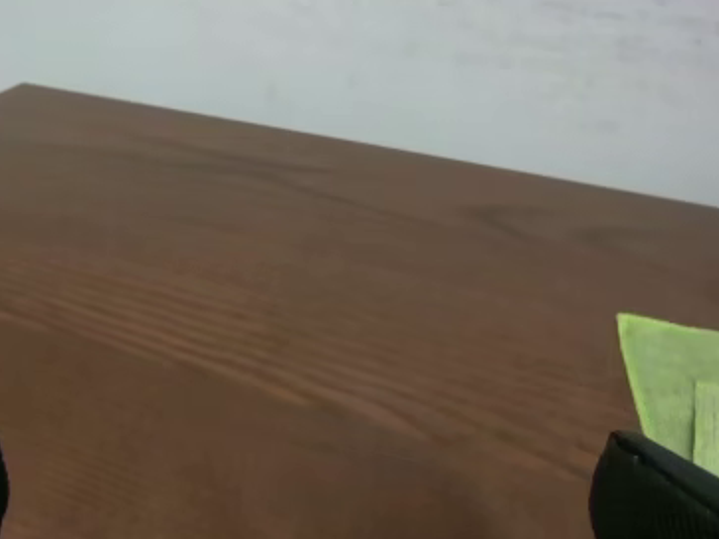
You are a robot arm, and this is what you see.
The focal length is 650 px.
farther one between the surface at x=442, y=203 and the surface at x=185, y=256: The surface at x=442, y=203
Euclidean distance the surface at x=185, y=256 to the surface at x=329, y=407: 16 cm
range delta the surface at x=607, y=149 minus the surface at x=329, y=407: 28 cm
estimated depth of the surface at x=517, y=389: 37 cm
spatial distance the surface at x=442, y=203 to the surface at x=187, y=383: 29 cm
